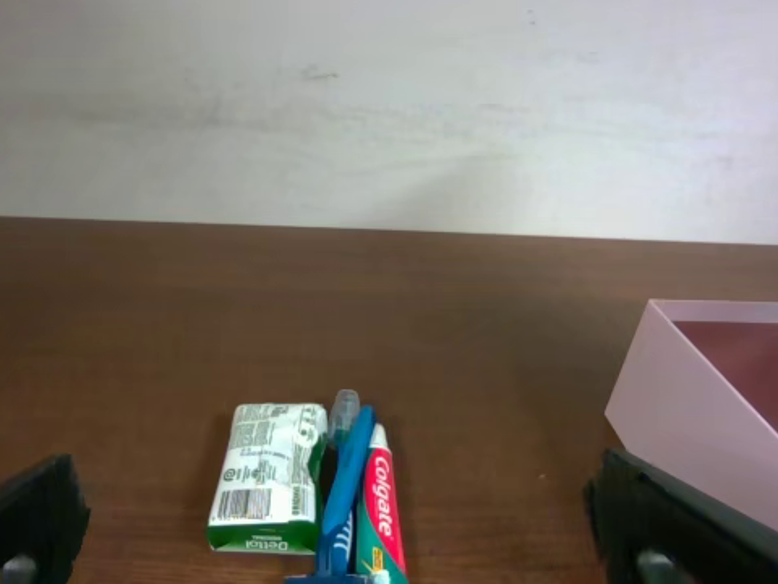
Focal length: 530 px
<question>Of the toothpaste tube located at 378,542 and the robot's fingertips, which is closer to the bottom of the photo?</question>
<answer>The toothpaste tube located at 378,542.</answer>
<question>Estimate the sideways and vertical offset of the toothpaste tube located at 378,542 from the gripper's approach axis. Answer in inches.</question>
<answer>0.7 in right and 5.7 in down.</answer>
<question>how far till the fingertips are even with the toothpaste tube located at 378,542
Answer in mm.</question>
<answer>Approx. 102 mm.</answer>
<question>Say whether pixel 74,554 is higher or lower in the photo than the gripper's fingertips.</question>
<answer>Lower.</answer>
